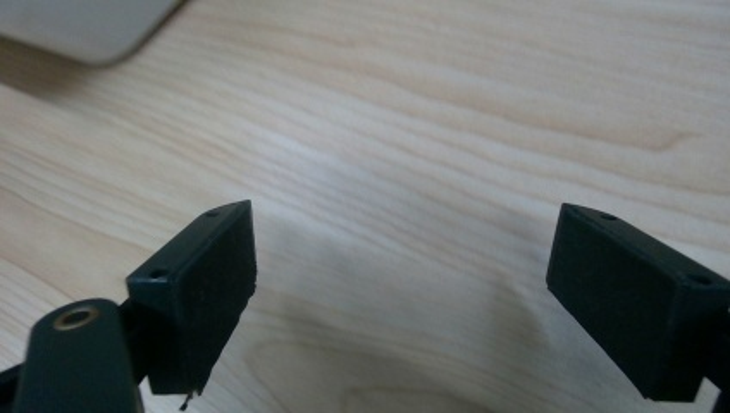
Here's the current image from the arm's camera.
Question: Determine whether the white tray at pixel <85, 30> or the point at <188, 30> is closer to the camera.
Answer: the white tray at pixel <85, 30>

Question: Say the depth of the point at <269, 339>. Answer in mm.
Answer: 110 millimetres

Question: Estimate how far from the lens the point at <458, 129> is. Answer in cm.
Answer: 14.2 centimetres

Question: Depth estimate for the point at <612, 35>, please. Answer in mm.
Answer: 162 millimetres

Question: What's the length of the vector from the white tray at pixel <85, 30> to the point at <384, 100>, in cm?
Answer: 12.5 centimetres

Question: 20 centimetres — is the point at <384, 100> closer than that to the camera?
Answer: yep

